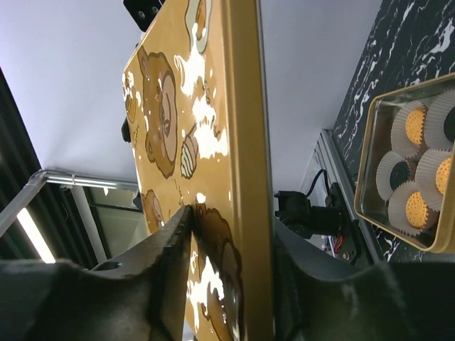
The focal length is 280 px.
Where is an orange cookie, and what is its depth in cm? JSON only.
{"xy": [416, 117], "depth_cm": 36.4}
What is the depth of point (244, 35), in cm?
8.5
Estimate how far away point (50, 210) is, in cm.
287.2
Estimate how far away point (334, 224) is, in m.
0.59
